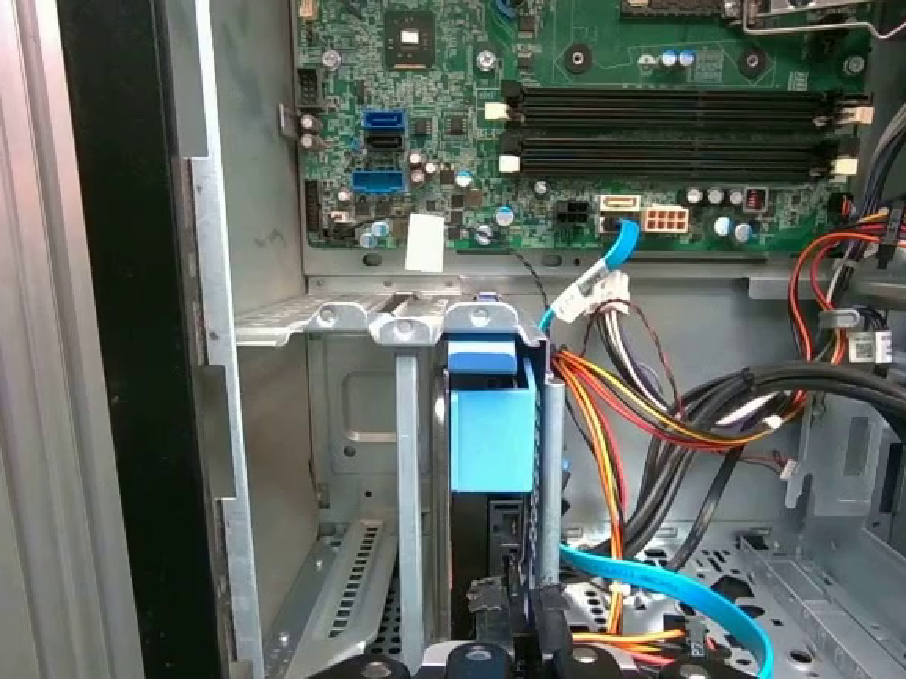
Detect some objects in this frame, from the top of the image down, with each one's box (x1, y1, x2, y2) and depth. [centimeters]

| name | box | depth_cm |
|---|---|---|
| green motherboard | [298, 0, 870, 255] | 26.7 |
| black memory slot | [520, 157, 823, 182] | 27.4 |
| red and yellow wire | [553, 351, 773, 451] | 25.5 |
| red and yellow wire | [556, 365, 627, 633] | 24.7 |

